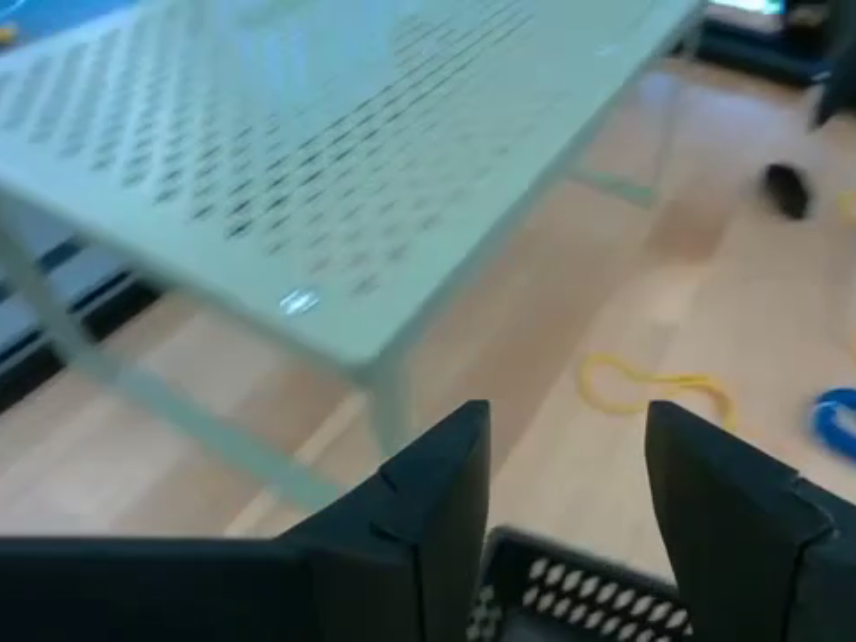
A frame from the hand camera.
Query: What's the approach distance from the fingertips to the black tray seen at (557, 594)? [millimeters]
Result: Approximately 81 millimeters
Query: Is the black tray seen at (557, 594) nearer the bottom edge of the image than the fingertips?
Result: Yes
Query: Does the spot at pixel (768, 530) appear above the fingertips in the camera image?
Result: No
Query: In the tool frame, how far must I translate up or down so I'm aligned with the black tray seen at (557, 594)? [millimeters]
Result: Down 122 millimeters
